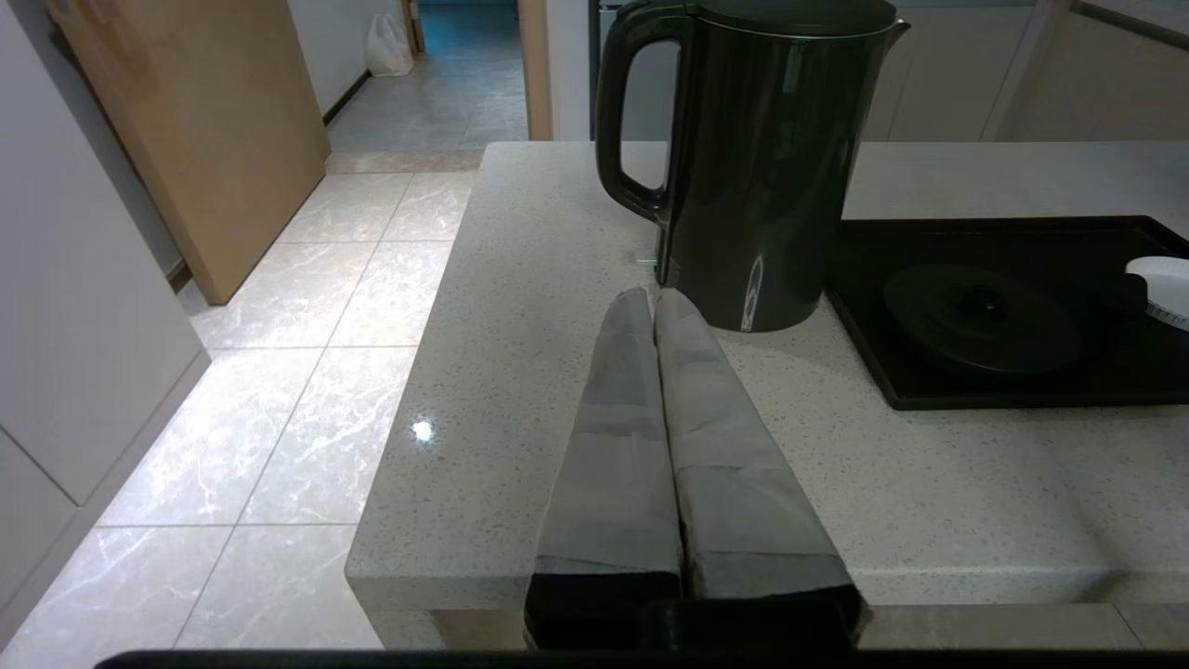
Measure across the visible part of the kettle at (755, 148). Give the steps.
Actual size: about 18.4 cm
Edge pixels: (597, 98), (849, 179)
Size in pixels = sqrt((849 - 597)^2 + (179 - 98)^2) = 265 px
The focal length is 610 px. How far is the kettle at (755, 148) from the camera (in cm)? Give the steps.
Distance = focal length * actual size / size in pixels = 610 * 18.4 / 265 = 42.4 cm
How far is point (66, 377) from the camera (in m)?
1.300
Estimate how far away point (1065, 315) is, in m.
0.462
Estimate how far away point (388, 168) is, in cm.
292.2
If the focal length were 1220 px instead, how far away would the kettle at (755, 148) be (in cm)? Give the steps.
Distance = focal length * actual size / size in pixels = 1220 * 18.4 / 265 = 84.7 cm
